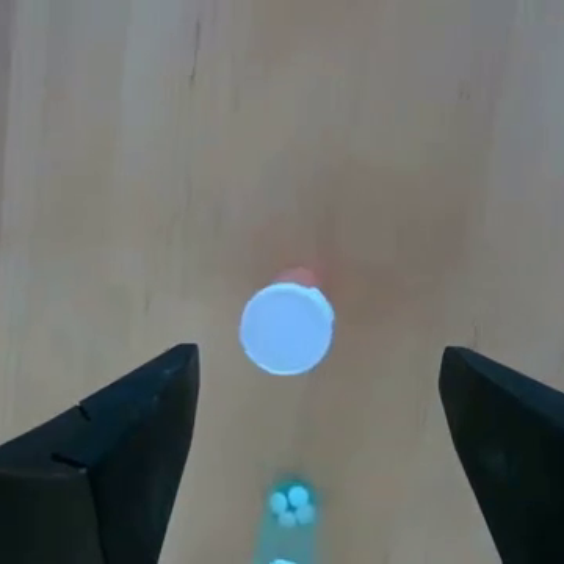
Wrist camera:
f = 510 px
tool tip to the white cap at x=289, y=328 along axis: 0.034 m
